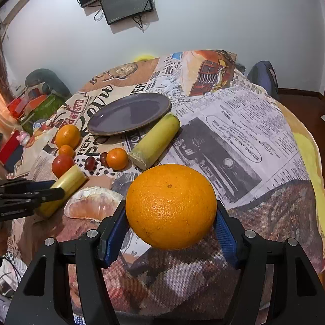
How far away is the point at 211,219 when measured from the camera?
8.7cm

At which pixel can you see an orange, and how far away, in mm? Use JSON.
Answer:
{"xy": [171, 206], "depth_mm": 81}

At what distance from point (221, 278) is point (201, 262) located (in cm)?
2.7

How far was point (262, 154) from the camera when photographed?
18.4 cm

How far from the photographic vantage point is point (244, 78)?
373mm

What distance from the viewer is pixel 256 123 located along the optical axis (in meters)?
0.230

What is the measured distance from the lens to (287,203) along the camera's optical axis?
0.132 m

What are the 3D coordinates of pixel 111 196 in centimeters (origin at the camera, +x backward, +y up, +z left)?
(-17.6, -4.1, 6.1)

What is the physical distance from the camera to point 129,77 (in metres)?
0.528

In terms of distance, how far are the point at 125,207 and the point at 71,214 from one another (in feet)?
0.442

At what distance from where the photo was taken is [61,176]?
21.4 centimetres

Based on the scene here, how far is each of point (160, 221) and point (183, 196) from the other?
0.73 inches

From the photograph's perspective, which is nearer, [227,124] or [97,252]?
[97,252]

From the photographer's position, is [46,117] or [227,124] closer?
[227,124]

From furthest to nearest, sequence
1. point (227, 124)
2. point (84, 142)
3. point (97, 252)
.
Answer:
point (84, 142), point (227, 124), point (97, 252)

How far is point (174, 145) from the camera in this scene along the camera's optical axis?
24.2 cm

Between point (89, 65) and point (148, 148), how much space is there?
4.877ft

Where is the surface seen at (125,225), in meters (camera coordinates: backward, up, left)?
(-0.096, -0.042, 0.025)
